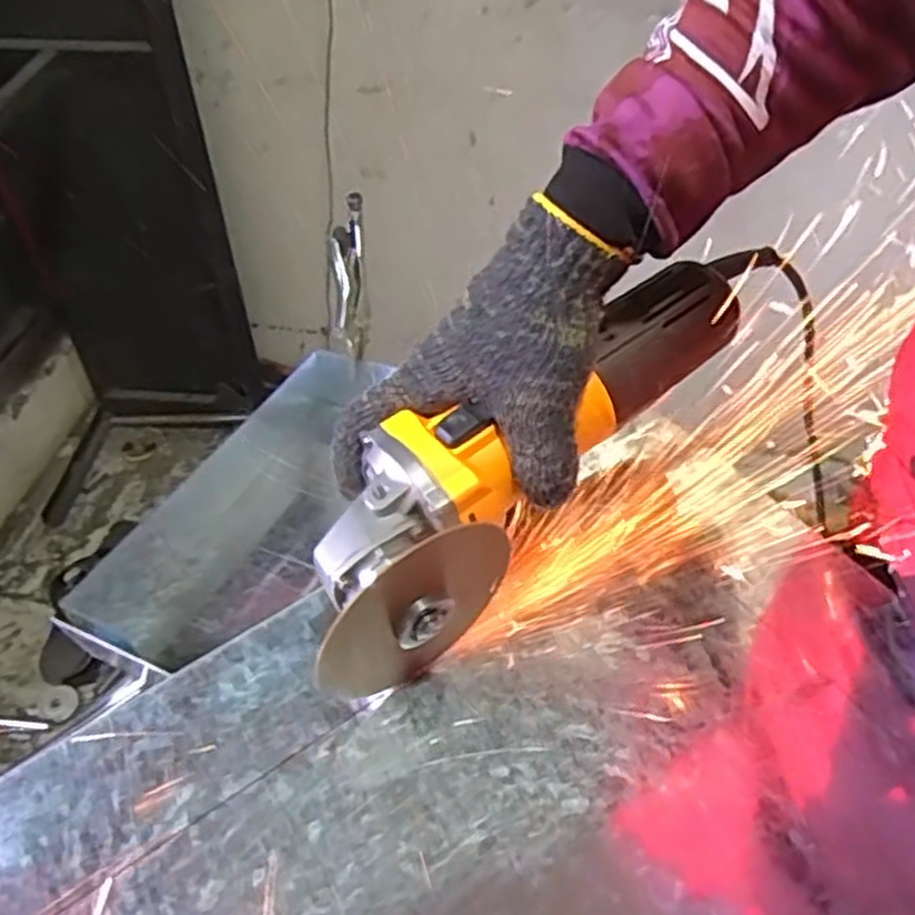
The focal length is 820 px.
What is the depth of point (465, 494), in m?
0.376
